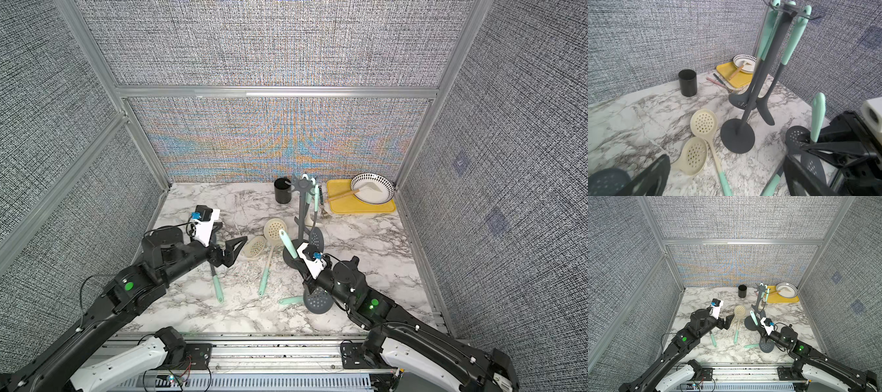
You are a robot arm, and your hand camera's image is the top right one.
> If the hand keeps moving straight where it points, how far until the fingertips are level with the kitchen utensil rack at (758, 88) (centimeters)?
21.2
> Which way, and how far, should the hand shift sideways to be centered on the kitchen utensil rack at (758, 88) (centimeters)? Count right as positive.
8.7
